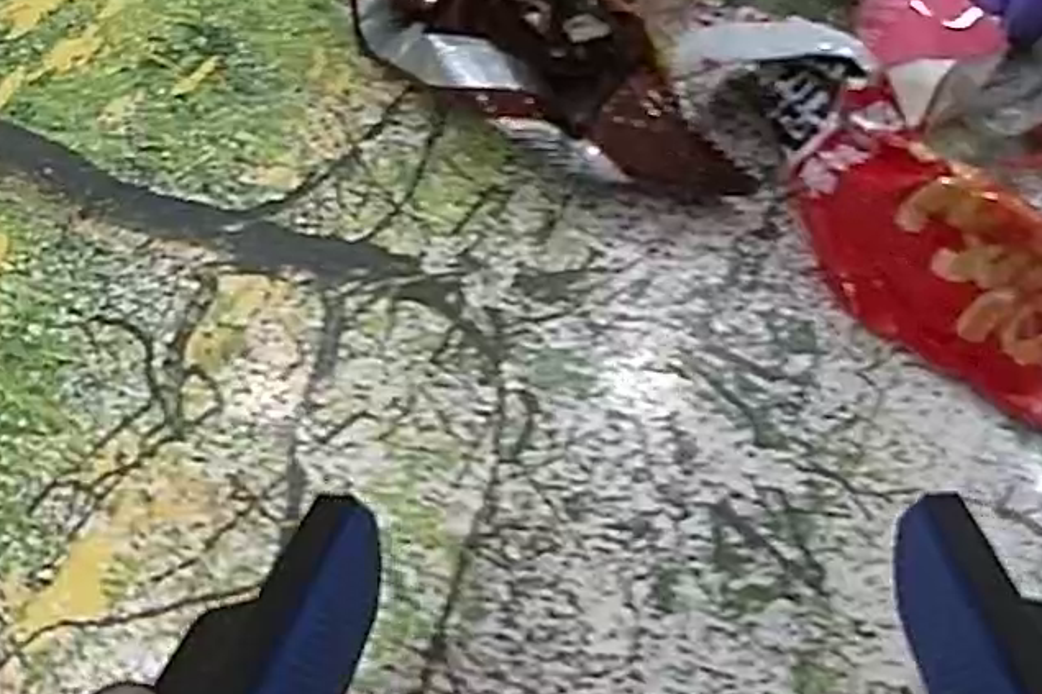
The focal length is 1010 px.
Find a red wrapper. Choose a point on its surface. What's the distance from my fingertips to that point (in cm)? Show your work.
Where the fingertips would meet: at (638, 505), depth ~ 13.1 cm
Red wrapper: at (931, 253), depth ~ 18.7 cm
Ahead = object depth - fingertip depth = 18.7 - 13.1 = 5.6 cm
Right of the fingertips ~ 5.6 cm
Down from the fingertips ~ -3.3 cm
Total distance = sqrt(ahead**2 + right**2 + down**2) = sqrt(5.6**2 + 5.6**2 + (-3.3)**2) = 8.6 cm
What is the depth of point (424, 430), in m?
0.16
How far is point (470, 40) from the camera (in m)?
0.20
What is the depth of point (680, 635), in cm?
14.3
